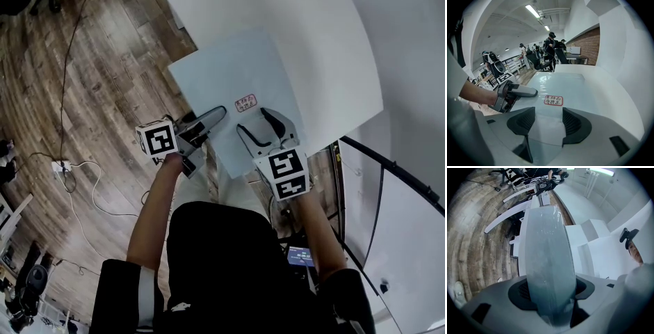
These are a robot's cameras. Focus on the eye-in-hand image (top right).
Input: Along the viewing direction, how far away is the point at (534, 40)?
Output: About 4.15 m.
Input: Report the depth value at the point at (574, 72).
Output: About 0.38 m.
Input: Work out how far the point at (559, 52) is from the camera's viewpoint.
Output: About 0.84 m.
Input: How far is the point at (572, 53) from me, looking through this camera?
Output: About 1.51 m.
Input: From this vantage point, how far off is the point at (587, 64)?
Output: About 0.60 m.
